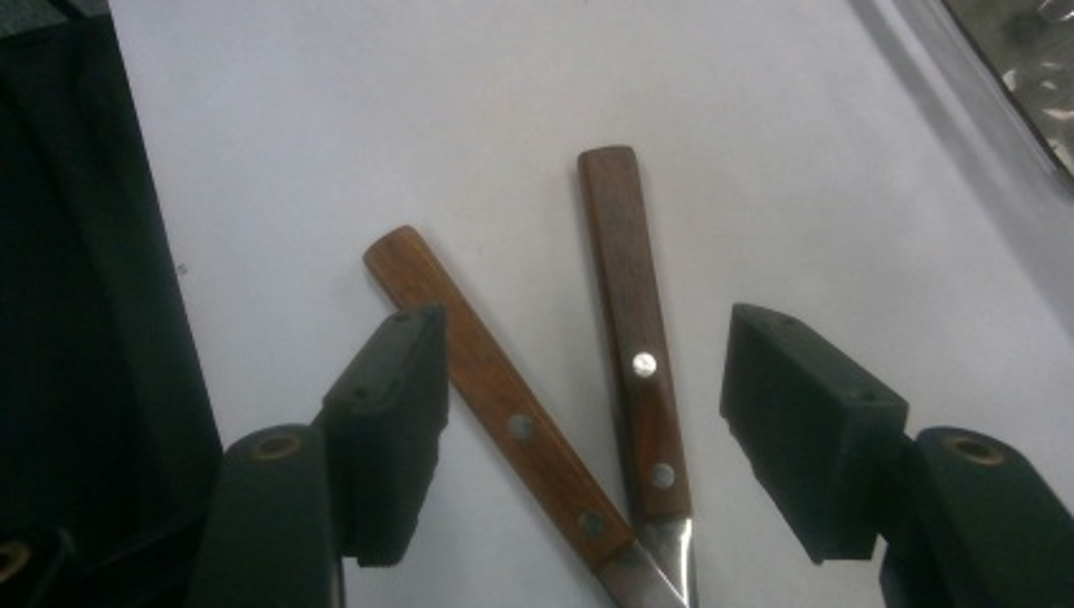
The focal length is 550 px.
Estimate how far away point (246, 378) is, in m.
0.146
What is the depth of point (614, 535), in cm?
12.6
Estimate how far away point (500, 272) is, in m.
0.153
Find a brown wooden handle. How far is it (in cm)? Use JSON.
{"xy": [657, 482], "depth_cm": 13.1}
